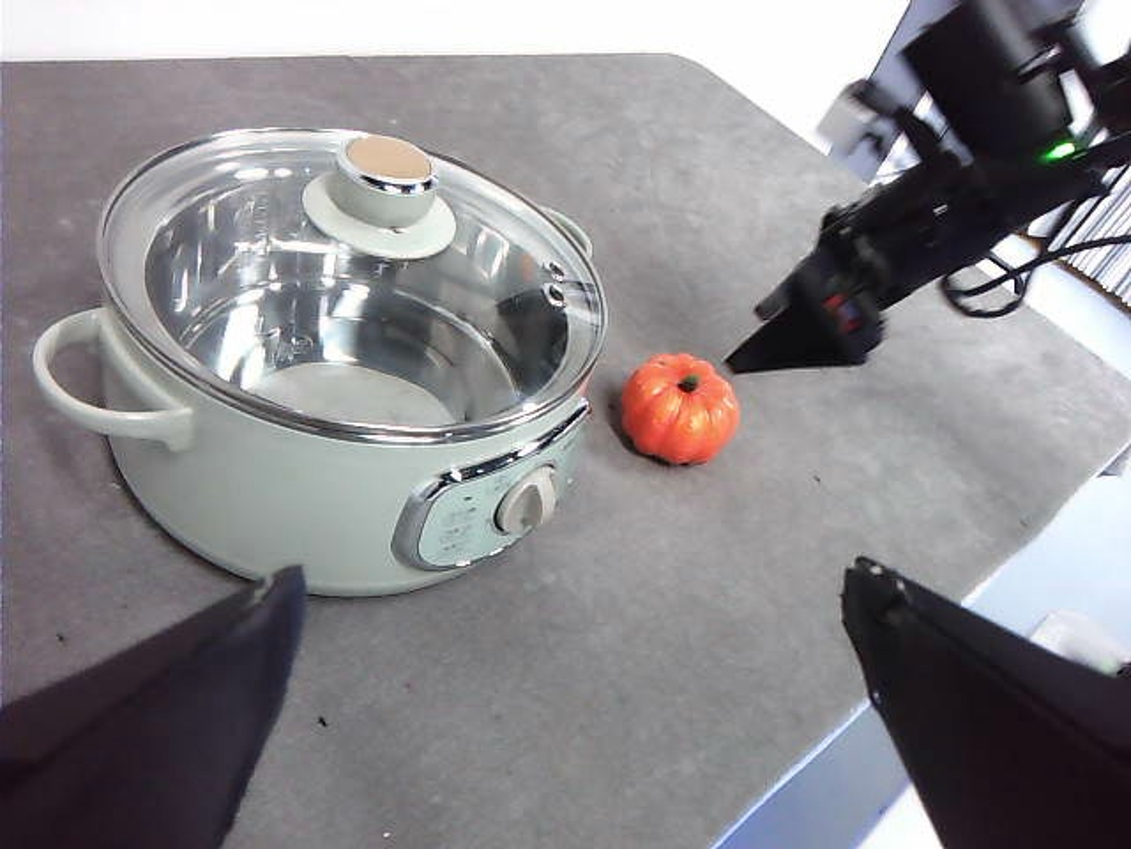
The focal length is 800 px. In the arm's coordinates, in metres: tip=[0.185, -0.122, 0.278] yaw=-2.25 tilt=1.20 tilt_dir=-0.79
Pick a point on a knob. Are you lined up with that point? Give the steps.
Knob: at (527, 504)
Where the gripper would land if lowered vertically: below the image
Error right in the image ≈ 0.027 m
Error up in the image ≈ 0.189 m
Image right, in the arm's axes = (cos(yaw), sin(yaw)) = (cos(-2.25), sin(-2.25)) = (-0.628, -0.778)
Image up, in the arm's axes = (-sin(yaw), cos(yaw)) = (0.778, -0.628)
Move = error right × image right + error up × image up = 0.027 × (-0.628, -0.778) + 0.189 × (0.778, -0.628) = (0.130, -0.140) m
New position = tip + move = (0.185, -0.122) + (0.130, -0.140) = (0.315, -0.262) m
Length of the move = √(0.130² + (-0.140)²) = 0.191 m
Lined up (within 0.02 m)? 0.191 ≥ 0.02, so no
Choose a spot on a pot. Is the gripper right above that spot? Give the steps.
Pot: at (347, 335)
Where the gripper would land if lowered vertically: below the image
Error right in the image ≈ -0.089 m
Error up in the image ≈ 0.339 m
Image right, in the arm's axes = (cos(yaw), sin(yaw)) = (cos(-2.25), sin(-2.25)) = (-0.628, -0.778)
Image up, in the arm's axes = (-sin(yaw), cos(yaw)) = (0.778, -0.628)
Move = error right × image right + error up × image up = -0.089 × (-0.628, -0.778) + 0.339 × (0.778, -0.628) = (0.320, -0.144) m
New position = tip + move = (0.185, -0.122) + (0.320, -0.144) = (0.505, -0.266) m
Length of the move = √(0.320² + (-0.144)²) = 0.351 m
Lined up (within 0.02 m)? 0.351 ≥ 0.02, so no
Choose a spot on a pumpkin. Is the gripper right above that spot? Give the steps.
Pumpkin: at (677, 405)
Where the gripper would land if lowered vertically: below the image
Error right in the image ≈ 0.134 m
Error up in the image ≈ 0.332 m
Image right, in the arm's axes = (cos(yaw), sin(yaw)) = (cos(-2.25), sin(-2.25)) = (-0.628, -0.778)
Image up, in the arm's axes = (-sin(yaw), cos(yaw)) = (0.778, -0.628)
Move = error right × image right + error up × image up = 0.134 × (-0.628, -0.778) + 0.332 × (0.778, -0.628) = (0.174, -0.313) m
New position = tip + move = (0.185, -0.122) + (0.174, -0.313) = (0.359, -0.435) m
Length of the move = √(0.174² + (-0.313)²) = 0.358 m
Lined up (within 0.02 m)? 0.358 ≥ 0.02, so no
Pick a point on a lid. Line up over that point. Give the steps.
Lid: at (340, 282)
Where the gripper would land if lowered vertically: below the image
Error right in the image ≈ -0.095 m
Error up in the image ≈ 0.334 m
Image right, in the arm's axes = (cos(yaw), sin(yaw)) = (cos(-2.25), sin(-2.25)) = (-0.628, -0.778)
Image up, in the arm's axes = (-sin(yaw), cos(yaw)) = (0.778, -0.628)
Move = error right × image right + error up × image up = -0.095 × (-0.628, -0.778) + 0.334 × (0.778, -0.628) = (0.320, -0.136) m
New position = tip + move = (0.185, -0.122) + (0.320, -0.136) = (0.505, -0.258) m
Length of the move = √(0.320² + (-0.136)²) = 0.348 m
Lined up before the move (within 0.02 m)? 0.348 ≥ 0.02, so no
